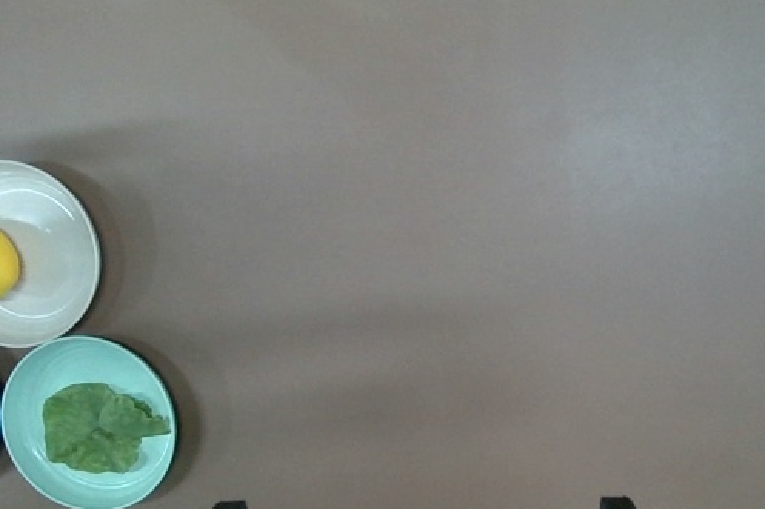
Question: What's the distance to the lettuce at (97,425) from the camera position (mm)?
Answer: 638mm

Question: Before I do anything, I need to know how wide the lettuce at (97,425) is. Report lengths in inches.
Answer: 4in

